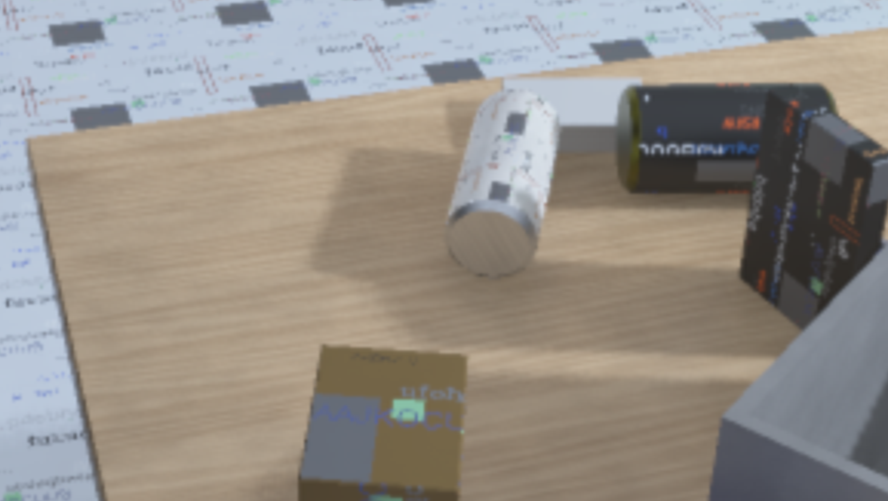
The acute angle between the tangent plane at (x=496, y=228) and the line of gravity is 1°.
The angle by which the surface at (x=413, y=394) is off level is 0°.
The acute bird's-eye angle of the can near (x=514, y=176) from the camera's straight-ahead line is 7°.
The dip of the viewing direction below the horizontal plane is 35°.
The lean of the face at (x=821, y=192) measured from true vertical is 0°.
